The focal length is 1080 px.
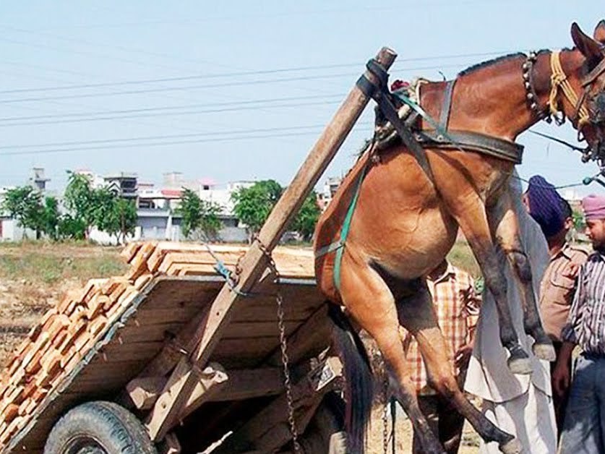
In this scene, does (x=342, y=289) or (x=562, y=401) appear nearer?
(x=342, y=289)

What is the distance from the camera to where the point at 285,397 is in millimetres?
5979

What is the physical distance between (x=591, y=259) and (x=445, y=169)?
1892 millimetres

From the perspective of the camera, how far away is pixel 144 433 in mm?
5185

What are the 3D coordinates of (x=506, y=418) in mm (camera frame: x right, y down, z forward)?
(879, 825, 4613)

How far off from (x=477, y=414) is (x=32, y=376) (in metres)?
2.37

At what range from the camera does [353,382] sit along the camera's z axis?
5.06 m

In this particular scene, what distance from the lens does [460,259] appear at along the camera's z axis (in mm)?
30497

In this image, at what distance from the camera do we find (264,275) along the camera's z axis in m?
4.89

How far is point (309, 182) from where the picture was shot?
14.5ft

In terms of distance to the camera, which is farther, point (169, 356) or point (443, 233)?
point (169, 356)

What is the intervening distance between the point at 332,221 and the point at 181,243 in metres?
0.99

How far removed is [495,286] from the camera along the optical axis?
4.11m

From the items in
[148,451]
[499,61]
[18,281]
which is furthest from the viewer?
[18,281]

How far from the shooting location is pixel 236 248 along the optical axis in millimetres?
5572

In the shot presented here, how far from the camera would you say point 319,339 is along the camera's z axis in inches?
236

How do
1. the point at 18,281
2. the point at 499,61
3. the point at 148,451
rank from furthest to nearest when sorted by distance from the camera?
the point at 18,281 > the point at 148,451 > the point at 499,61

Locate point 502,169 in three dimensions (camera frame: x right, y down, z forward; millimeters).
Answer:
(769, -221, 4110)

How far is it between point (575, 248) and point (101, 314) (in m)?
2.69

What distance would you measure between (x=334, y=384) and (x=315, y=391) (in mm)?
137

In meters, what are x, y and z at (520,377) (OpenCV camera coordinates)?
(0.93, 0.65, 4.59)

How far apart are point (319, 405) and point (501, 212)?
2.33 m

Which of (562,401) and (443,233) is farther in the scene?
(562,401)
